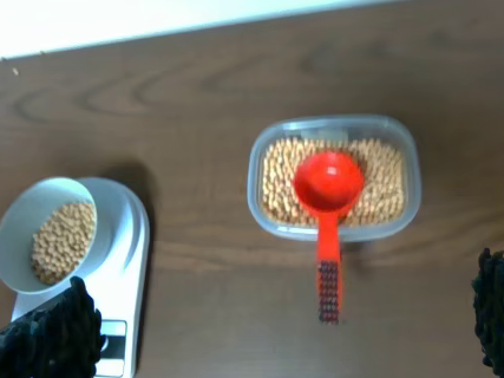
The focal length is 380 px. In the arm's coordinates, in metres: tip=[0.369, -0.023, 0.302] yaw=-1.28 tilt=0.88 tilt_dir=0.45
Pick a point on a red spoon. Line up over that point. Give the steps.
Red spoon: pixel (327, 182)
Where the gripper would land: (334, 336)
Error right in the picture ≈ 0.005 m
Error up in the picture ≈ 0.137 m
Picture right, in the arm's axes = (cos(yaw), sin(yaw)) = (cos(-1.28), sin(-1.28)) = (0.287, -0.958)
Picture up, in the arm's axes = (-sin(yaw), cos(yaw)) = (0.958, 0.287)
Move = error right × picture right + error up × picture up = 0.005 × (0.287, -0.958) + 0.137 × (0.958, 0.287) = (0.133, 0.035) m
Target = tip + move = (0.369, -0.023) + (0.133, 0.035) = (0.502, 0.012) m
Length of the move = √(0.133² + 0.035²) = 0.138 m
Lined up before moving (within 0.02 m)? 0.138 ≥ 0.02, so no
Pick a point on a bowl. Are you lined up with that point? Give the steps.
Bowl: pixel (57, 191)
Where the gripper would land: (334, 336)
Error right in the picture ≈ -0.291 m
Error up in the picture ≈ 0.143 m
Picture right, in the arm's axes = (cos(yaw), sin(yaw)) = (cos(-1.28), sin(-1.28)) = (0.287, -0.958)
Picture up, in the arm's axes = (-sin(yaw), cos(yaw)) = (0.958, 0.287)
Move = error right × picture right + error up × picture up = -0.291 × (0.287, -0.958) + 0.143 × (0.958, 0.287) = (0.053, 0.320) m
Target = tip + move = (0.369, -0.023) + (0.053, 0.320) = (0.422, 0.297) m
Length of the move = √(0.053² + 0.320²) = 0.324 m
Lined up (within 0.02 m)? 0.324 ≥ 0.02, so no
